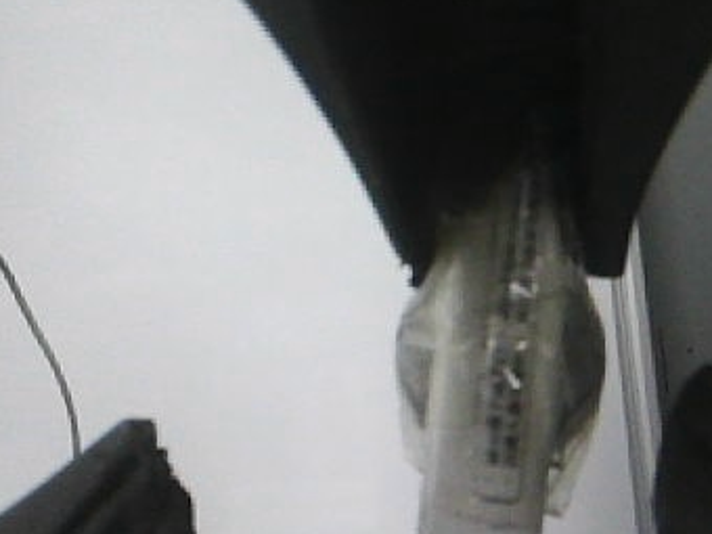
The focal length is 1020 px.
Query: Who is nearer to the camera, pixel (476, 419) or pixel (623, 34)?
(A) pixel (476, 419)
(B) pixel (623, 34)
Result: B
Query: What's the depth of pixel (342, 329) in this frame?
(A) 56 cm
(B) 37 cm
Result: B
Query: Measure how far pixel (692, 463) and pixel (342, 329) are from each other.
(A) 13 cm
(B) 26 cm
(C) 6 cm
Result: B
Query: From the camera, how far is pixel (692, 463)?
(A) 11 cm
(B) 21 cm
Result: A
